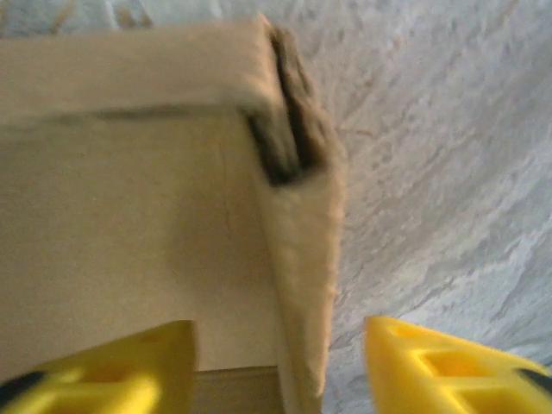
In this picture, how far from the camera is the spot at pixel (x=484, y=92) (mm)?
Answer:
Seen from the camera, the spot at pixel (x=484, y=92) lies at a depth of 71 millimeters.
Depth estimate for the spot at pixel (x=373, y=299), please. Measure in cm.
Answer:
Measured from the camera, the spot at pixel (x=373, y=299) is 12.2 centimeters away.
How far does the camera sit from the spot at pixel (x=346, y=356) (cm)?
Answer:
The camera sees the spot at pixel (x=346, y=356) at a depth of 15.4 centimeters.
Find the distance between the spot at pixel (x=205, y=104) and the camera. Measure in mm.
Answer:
From the viewpoint of this photo, the spot at pixel (x=205, y=104) is 61 millimeters away.
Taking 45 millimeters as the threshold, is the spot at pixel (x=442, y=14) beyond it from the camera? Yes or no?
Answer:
yes
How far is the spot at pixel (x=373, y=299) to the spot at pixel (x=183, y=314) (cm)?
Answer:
Taking depth into account, the spot at pixel (x=373, y=299) and the spot at pixel (x=183, y=314) are 6.8 centimeters apart.
